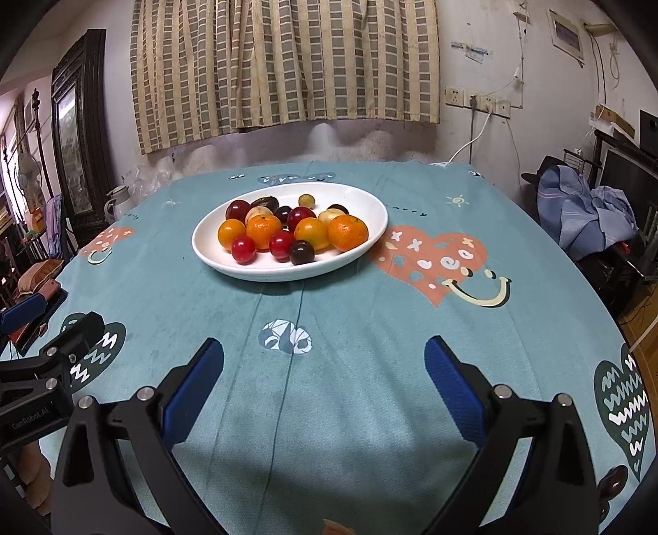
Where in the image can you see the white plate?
(362, 251)

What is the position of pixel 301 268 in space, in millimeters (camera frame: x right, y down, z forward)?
(-21, -1, 222)

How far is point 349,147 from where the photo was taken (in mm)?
1018

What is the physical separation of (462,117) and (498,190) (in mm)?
677

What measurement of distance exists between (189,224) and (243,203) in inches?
5.22

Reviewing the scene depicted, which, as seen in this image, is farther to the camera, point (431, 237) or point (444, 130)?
point (444, 130)

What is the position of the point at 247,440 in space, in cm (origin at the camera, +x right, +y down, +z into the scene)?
(-5.1, 11.3, 13.2)

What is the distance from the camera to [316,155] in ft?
3.47

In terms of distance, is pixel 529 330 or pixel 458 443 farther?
pixel 529 330

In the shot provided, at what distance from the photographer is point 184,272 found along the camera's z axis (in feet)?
0.94

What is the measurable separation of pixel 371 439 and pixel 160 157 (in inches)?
60.62

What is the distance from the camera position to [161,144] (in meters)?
0.93

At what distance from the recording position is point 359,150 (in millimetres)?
1020

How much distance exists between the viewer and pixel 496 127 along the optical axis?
2.720ft

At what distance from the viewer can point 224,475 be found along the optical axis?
0.11m

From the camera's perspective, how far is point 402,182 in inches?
18.38

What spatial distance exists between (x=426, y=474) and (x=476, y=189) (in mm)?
486

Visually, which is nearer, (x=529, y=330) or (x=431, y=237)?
(x=529, y=330)
